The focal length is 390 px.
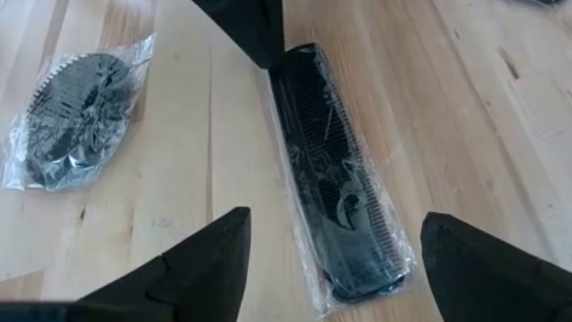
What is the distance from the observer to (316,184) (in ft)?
0.534

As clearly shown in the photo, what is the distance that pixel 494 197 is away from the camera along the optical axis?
0.135 m

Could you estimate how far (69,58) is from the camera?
281mm

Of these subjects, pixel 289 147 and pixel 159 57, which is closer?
pixel 289 147

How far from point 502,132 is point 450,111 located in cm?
2.1

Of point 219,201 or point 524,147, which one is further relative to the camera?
point 219,201

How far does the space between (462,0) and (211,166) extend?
14.2 cm

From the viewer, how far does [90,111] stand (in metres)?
0.234

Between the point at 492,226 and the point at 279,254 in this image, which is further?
the point at 279,254

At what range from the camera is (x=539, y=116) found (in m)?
0.142

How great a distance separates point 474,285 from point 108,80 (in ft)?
0.764

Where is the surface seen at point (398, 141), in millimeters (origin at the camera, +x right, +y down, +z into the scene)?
(46, -8, 159)

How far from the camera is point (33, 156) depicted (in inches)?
9.25

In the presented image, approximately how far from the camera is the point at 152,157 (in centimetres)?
20.7

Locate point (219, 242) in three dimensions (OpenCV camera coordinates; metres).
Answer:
(-0.014, 0.017, 0.082)

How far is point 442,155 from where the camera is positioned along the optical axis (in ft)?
0.490

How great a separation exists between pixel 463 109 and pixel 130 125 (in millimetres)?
174
